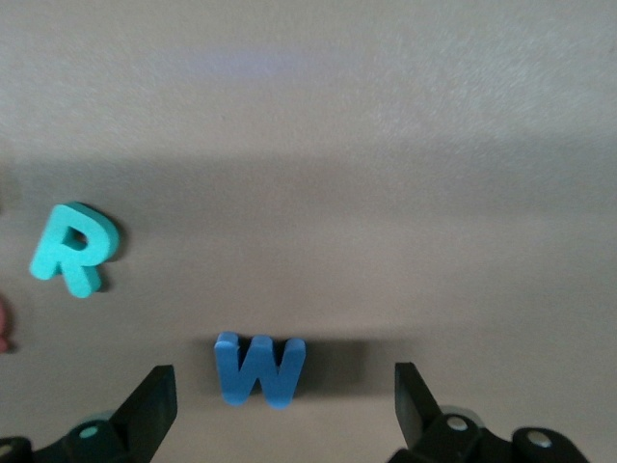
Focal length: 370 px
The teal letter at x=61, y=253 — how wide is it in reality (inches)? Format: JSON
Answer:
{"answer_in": 1.0}
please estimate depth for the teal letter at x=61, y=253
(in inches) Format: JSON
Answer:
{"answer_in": 5.7}
